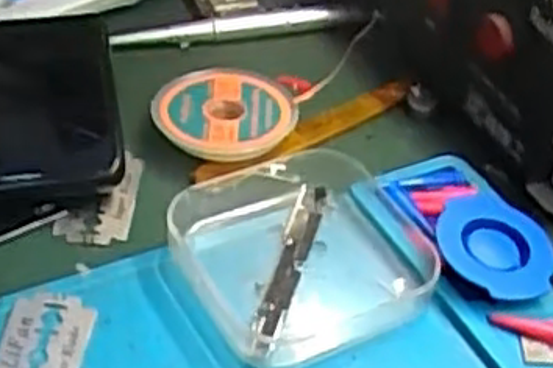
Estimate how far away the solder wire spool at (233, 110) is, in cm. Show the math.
Edges: (149, 115), (297, 115)
Physical size ≈ 4.7 cm
Size in pixels = 297 - 149 = 148 px
Focal length ≈ 980 px
Distance from the camera = focal length × physical size / size in pixels = 980 × 4.7 / 148 = 31.1 cm
